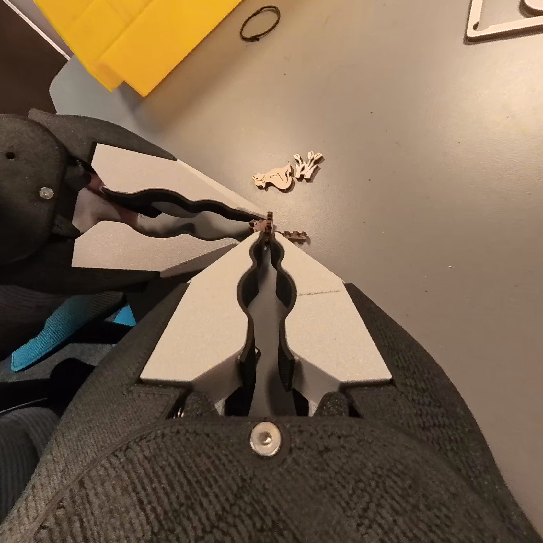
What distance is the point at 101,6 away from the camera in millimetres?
196

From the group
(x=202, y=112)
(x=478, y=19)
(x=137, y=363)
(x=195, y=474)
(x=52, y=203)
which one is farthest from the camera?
(x=202, y=112)

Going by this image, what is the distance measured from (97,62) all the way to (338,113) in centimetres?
22.4

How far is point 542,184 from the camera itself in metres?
0.120

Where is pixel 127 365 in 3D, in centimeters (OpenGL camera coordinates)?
(-3.8, -2.4, -6.9)

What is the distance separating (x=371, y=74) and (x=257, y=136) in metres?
0.087

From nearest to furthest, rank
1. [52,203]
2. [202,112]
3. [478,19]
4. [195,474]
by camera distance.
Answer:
[195,474] → [52,203] → [478,19] → [202,112]

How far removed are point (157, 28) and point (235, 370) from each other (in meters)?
0.308

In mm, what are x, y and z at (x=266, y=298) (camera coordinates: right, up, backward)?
(-3, -16, -161)

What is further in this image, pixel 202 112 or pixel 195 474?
pixel 202 112

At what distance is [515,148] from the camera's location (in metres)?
0.127

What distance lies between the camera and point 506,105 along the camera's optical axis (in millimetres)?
133

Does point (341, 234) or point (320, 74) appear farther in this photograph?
point (320, 74)

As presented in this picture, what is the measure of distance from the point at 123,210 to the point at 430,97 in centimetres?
19.8

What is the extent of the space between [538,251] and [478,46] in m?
0.124

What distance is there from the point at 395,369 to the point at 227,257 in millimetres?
73

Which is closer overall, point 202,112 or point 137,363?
point 137,363

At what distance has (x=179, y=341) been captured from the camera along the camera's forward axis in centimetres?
7.5

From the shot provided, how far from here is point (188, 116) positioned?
9.21 inches

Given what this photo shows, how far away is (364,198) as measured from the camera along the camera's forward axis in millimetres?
151

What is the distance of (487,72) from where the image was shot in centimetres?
14.0

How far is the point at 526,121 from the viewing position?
0.128 m

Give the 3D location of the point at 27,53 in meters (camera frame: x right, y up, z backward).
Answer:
(-1.658, 1.480, -1.671)
